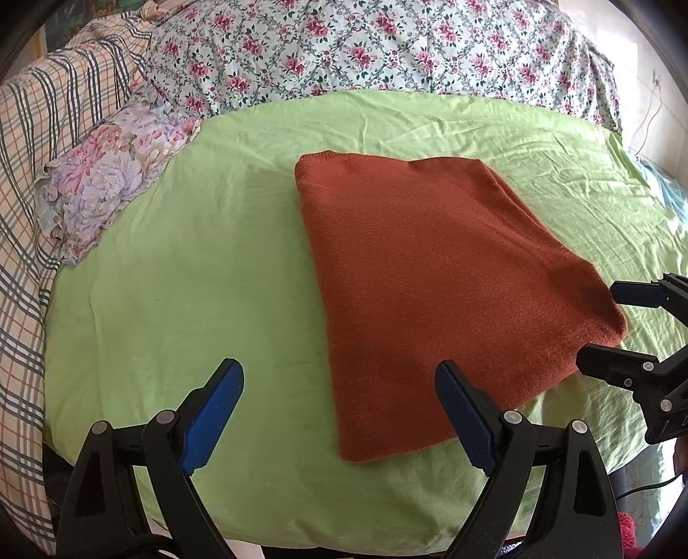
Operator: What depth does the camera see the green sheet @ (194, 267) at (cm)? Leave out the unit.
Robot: 26.9
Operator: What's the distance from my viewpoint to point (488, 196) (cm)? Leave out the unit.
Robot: 25.0
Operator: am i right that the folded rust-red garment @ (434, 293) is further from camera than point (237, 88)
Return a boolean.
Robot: false
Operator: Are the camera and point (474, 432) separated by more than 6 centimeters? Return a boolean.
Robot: true
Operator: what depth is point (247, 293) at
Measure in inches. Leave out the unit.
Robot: 9.5
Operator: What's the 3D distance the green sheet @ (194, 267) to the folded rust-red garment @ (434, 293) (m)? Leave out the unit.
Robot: 0.250
